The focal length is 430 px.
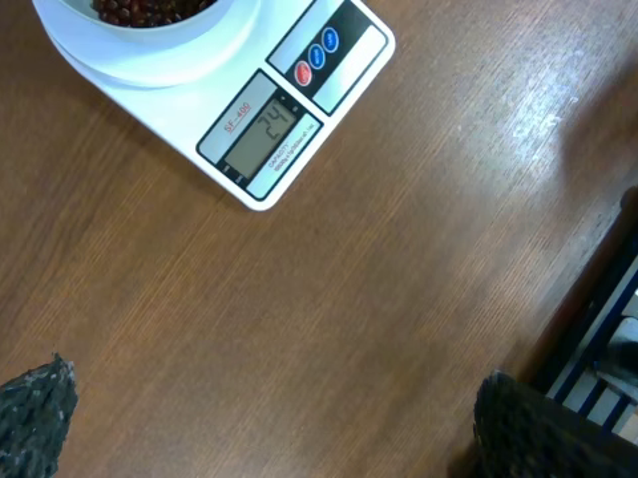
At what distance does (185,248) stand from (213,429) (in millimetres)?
126

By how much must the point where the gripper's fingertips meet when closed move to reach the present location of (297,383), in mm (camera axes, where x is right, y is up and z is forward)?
(-7, -67, 205)

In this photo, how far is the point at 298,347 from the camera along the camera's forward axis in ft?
0.99

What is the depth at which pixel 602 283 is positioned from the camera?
32.7cm

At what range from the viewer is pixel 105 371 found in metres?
0.28

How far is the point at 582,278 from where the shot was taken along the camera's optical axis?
1.088 ft

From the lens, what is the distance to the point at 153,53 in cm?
24.8

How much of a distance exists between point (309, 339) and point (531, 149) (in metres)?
0.21

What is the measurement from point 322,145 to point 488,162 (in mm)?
121

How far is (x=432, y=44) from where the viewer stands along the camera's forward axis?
31.6 centimetres

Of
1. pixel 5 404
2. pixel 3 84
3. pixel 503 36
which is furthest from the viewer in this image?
pixel 503 36

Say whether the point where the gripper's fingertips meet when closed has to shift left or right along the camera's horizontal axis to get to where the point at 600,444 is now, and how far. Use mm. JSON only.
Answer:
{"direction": "right", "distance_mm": 52}

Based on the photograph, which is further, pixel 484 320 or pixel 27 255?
pixel 484 320

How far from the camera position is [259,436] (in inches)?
11.66

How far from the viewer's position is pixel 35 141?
0.904 ft

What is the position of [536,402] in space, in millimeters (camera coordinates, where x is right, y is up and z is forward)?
(40, -30, 83)

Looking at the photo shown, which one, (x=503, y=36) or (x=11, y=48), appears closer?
(x=11, y=48)

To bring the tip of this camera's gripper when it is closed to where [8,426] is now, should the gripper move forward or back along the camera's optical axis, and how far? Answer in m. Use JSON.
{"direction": "back", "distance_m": 0.026}

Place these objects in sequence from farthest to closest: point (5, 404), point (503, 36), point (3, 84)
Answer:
1. point (503, 36)
2. point (3, 84)
3. point (5, 404)

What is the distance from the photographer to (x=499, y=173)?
0.32 meters

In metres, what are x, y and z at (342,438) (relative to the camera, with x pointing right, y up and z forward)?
(0.016, -0.141, 0.305)

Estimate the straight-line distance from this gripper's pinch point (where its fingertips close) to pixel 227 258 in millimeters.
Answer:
207

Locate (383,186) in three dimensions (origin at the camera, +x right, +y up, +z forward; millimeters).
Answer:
(45, 37, 310)

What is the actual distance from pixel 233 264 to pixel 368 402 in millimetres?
136

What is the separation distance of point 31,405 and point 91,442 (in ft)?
0.83

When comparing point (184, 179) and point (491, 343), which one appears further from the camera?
point (491, 343)

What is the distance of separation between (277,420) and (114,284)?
14.6 centimetres
